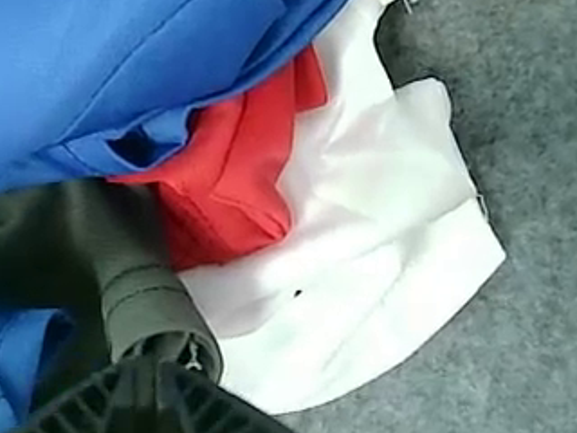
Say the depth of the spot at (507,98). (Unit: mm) 260 mm
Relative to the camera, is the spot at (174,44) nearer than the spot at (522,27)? yes
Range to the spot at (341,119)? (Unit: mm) 231 mm
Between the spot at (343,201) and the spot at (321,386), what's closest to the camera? the spot at (343,201)
